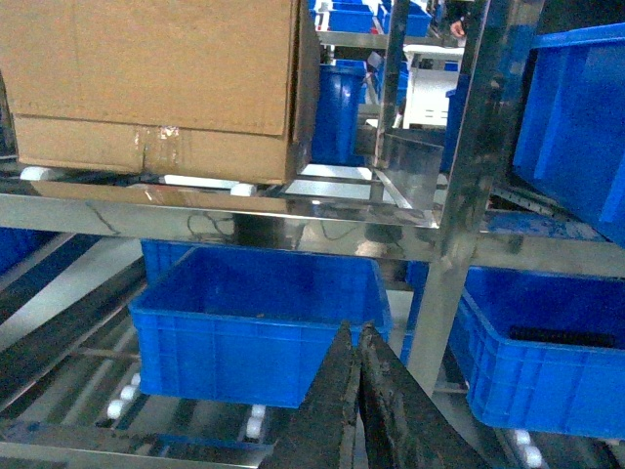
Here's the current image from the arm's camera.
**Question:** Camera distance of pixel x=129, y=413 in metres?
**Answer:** 0.681 m

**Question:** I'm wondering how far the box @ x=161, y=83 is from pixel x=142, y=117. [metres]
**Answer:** 0.042 m

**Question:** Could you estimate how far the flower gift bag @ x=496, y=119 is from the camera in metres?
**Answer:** no flower gift bag in this image

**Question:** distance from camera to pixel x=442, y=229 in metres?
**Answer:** 0.350 m

